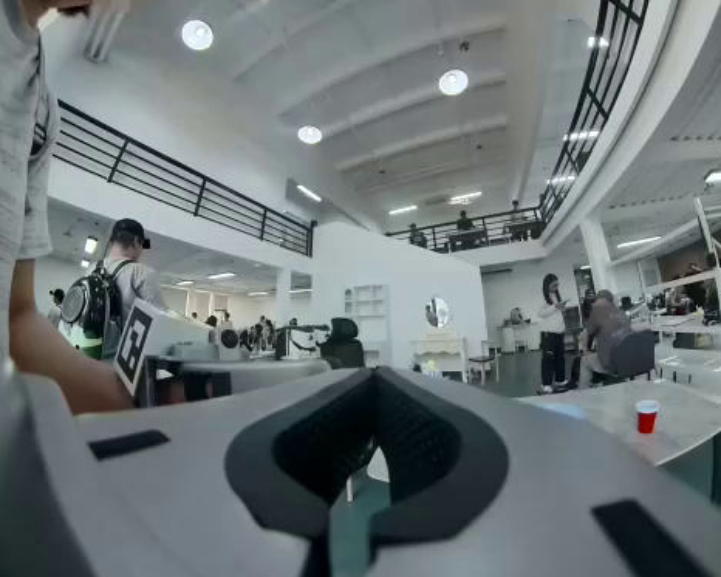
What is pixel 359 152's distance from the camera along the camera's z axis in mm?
6360

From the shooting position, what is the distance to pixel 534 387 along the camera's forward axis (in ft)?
9.228

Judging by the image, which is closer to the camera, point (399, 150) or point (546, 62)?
point (546, 62)

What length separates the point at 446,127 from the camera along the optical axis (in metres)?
5.240

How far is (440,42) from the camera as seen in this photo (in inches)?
114.27

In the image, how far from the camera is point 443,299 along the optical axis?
4.404 m

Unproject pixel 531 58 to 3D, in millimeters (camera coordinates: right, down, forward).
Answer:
(3015, -4005, 2259)

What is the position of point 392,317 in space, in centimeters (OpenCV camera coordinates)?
(64.8, 61.6, 480.2)

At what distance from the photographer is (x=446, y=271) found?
4.426m

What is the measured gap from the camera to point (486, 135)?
5325 millimetres

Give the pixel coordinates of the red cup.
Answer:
(644, 416)

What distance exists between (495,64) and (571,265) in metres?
5.575

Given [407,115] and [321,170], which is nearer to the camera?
[407,115]

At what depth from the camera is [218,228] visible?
377.8 centimetres

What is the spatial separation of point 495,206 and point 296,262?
7472mm

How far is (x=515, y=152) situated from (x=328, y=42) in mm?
5657

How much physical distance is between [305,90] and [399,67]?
7.323ft

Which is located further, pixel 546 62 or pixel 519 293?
pixel 519 293
